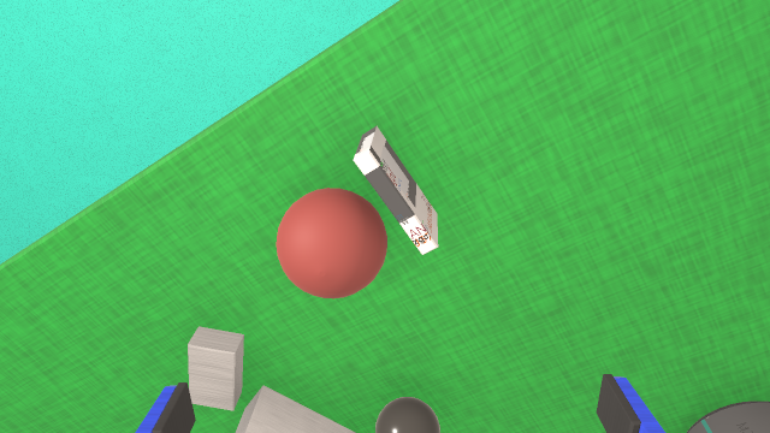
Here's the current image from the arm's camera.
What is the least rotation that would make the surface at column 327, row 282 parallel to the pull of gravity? 78 degrees.
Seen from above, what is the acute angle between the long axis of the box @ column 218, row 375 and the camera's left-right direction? 81 degrees.
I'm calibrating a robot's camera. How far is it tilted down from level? 62 degrees.
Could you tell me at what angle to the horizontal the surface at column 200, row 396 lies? 0 degrees.
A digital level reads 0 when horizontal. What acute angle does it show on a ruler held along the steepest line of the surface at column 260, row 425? 90 degrees.
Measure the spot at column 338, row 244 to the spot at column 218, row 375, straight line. 15.5 centimetres.
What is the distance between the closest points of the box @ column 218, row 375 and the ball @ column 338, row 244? 8.4 centimetres.
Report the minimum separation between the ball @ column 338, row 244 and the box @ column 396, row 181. 1.0 centimetres.
